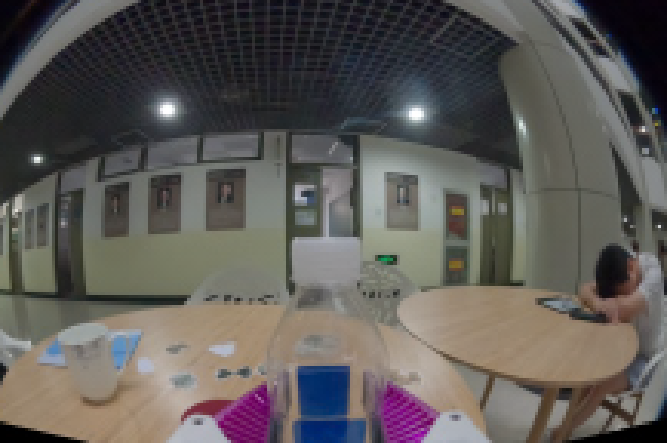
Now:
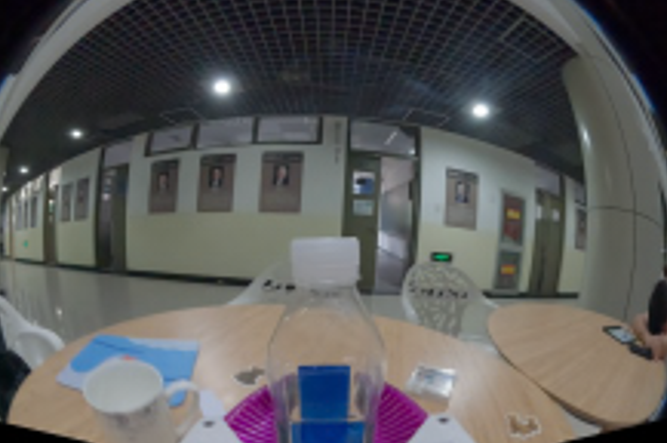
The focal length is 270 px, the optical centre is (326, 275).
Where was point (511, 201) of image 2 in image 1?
[454, 199]
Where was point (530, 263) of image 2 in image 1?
[478, 256]
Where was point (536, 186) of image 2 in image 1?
[480, 181]
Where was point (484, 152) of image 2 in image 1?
[422, 154]
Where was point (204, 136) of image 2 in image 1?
[152, 158]
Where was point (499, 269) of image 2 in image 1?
[446, 265]
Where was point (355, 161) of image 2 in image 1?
[295, 174]
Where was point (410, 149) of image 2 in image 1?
[350, 157]
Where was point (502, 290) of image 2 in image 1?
[452, 285]
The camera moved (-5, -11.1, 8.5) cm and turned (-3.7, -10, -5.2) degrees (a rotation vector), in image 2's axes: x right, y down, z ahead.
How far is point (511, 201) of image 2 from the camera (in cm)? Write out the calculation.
Same point in image 1: (454, 199)
Lens distortion: too large to triangulate
Depth: about 339.9 cm
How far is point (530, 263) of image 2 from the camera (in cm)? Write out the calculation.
Same point in image 1: (478, 256)
Lens distortion: too large to triangulate
Depth: about 362.2 cm
